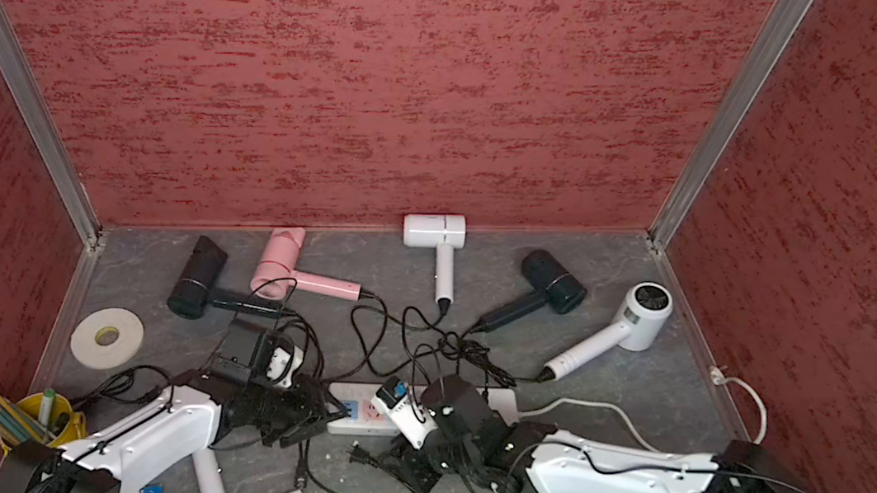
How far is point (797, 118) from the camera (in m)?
0.900
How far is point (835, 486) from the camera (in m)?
0.828
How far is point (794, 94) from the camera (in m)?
0.908
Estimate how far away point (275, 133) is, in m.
1.081
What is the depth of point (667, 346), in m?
1.067
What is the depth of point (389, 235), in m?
1.229
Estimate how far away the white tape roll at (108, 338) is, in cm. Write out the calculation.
Physical size ≈ 12.2 cm
Opposite edges: (73, 338), (142, 338)
Size in pixels = 142 - 73 = 69 px
Focal length ≈ 600 px
Depth = focal length · physical size / size in pixels = 600 · 12.2 / 69 = 106.1 cm
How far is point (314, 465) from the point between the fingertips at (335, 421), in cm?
9.6
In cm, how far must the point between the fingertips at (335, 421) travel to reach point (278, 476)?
12.8
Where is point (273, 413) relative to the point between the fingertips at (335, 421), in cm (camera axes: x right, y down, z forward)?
-7.7, -3.4, -10.6
